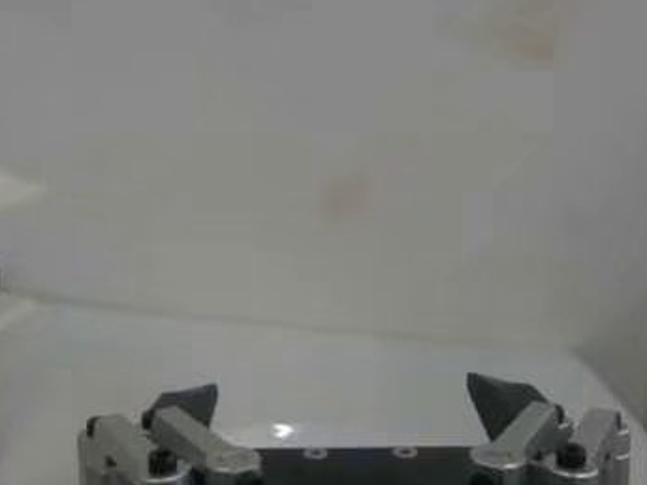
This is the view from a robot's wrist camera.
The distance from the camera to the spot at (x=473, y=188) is 23.9 in.
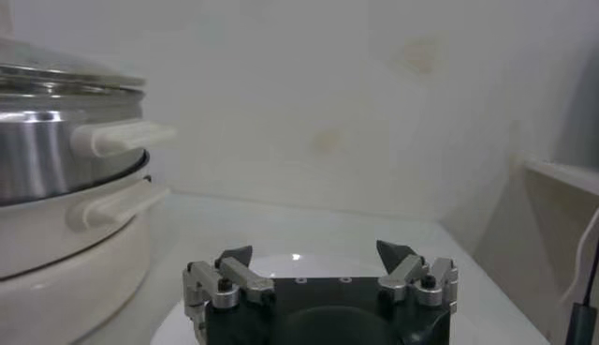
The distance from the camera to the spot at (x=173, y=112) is 23.6 in.
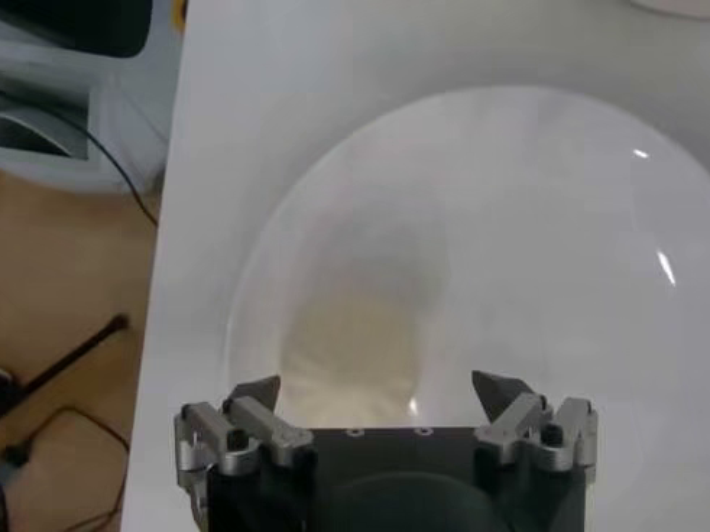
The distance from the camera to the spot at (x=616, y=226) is 10.9 in.
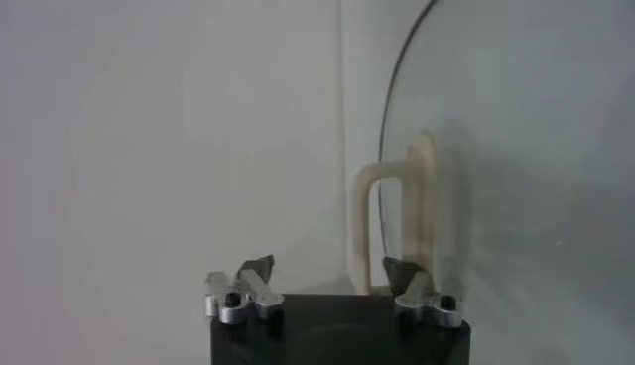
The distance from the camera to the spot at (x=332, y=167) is 20.4 in.
